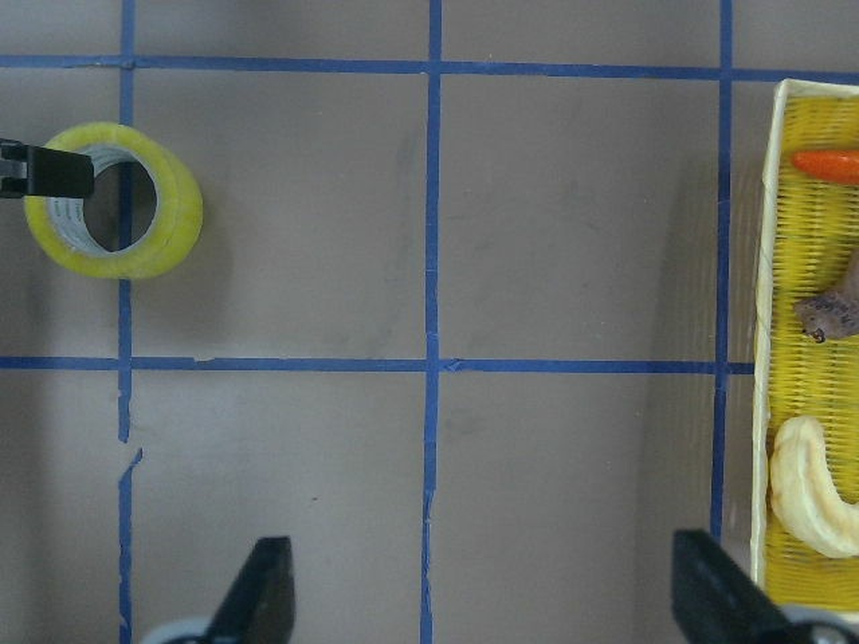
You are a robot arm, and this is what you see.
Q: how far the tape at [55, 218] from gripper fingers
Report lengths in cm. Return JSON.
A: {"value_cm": 42.2}
